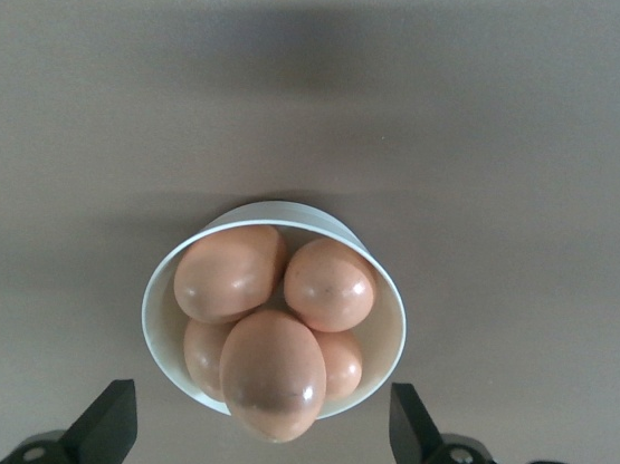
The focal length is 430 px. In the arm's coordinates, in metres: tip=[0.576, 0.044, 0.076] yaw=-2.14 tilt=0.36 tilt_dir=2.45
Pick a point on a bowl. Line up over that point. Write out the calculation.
Bowl: at (302, 223)
Spot straight below the gripper: (268, 387)
Gap right in the image ≈ 0.012 m
Gap up in the image ≈ 0.054 m
Image right, in the arm's axes = (cos(yaw), sin(yaw)) = (cos(-2.14), sin(-2.14)) = (-0.539, -0.842)
Image up, in the arm's axes = (-sin(yaw), cos(yaw)) = (0.842, -0.539)
Move = gap right × image right + gap up × image up = 0.012 × (-0.539, -0.842) + 0.054 × (0.842, -0.539) = (0.039, -0.039) m
Goal = tip + move = (0.576, 0.044) + (0.039, -0.039) = (0.615, 0.005) m
Length of the move = √(0.039² + (-0.039)²) = 0.055 m
Lined up before the move (within 0.02 m)? 0.055 ≥ 0.02, so no
